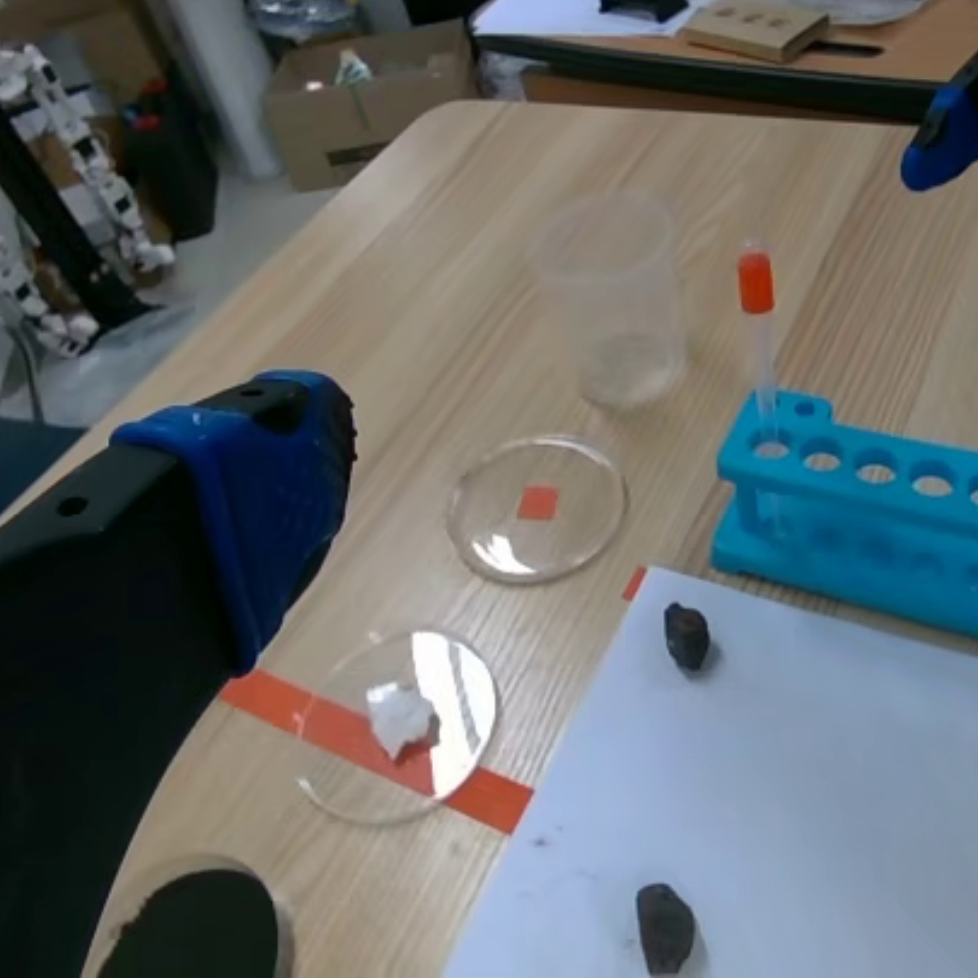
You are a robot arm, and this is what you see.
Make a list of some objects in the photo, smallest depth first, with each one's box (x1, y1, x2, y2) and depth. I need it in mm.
- black rock: [635, 884, 695, 976]; 321 mm
- test tube: [737, 241, 778, 442]; 352 mm
- black rock: [664, 604, 710, 671]; 399 mm
- white crumpled piece: [365, 683, 437, 761]; 402 mm
- clear petri dish: [297, 628, 497, 826]; 402 mm
- clear petri dish: [447, 435, 628, 584]; 486 mm
- clear plastic cup: [531, 193, 686, 408]; 530 mm
- cardboard box: [266, 22, 478, 191]; 2266 mm

